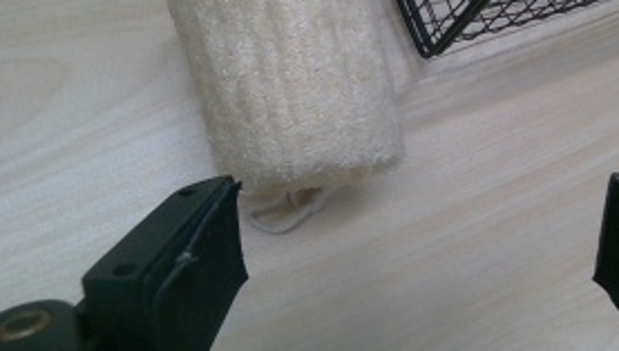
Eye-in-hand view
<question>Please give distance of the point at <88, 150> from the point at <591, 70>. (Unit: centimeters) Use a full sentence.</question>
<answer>The direct distance between the point at <88, 150> and the point at <591, 70> works out to 21.9 centimeters.</answer>
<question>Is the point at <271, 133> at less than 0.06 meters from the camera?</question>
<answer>No.</answer>
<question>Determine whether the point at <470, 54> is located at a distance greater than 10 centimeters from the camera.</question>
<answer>Yes.</answer>
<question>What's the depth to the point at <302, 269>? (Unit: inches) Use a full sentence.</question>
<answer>The point at <302, 269> appears at a camera distance of 7.3 inches.</answer>
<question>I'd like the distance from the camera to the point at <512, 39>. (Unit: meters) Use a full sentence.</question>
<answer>The range from the camera to the point at <512, 39> is 0.214 meters.</answer>
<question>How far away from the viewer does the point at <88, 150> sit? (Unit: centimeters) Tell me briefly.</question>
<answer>The depth of the point at <88, 150> is 18.5 centimeters.</answer>
